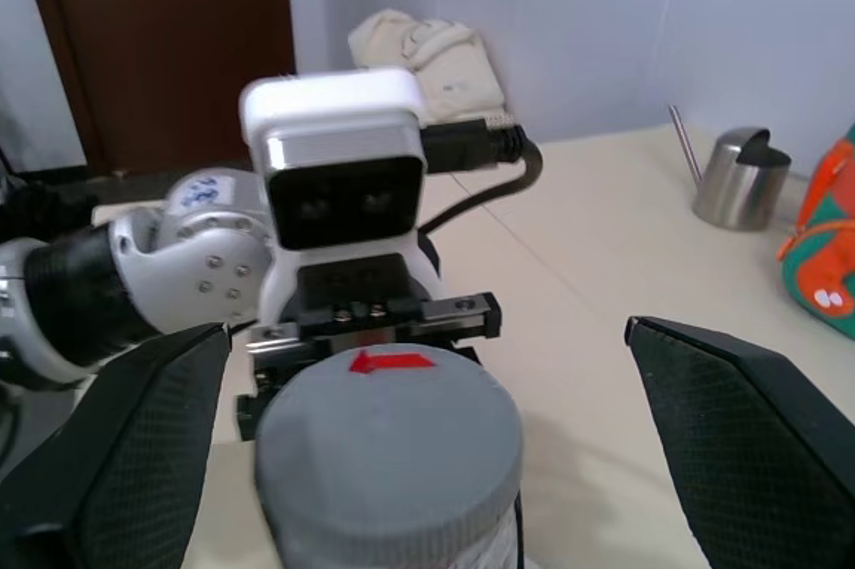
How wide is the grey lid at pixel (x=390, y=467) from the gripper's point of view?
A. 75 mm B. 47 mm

B

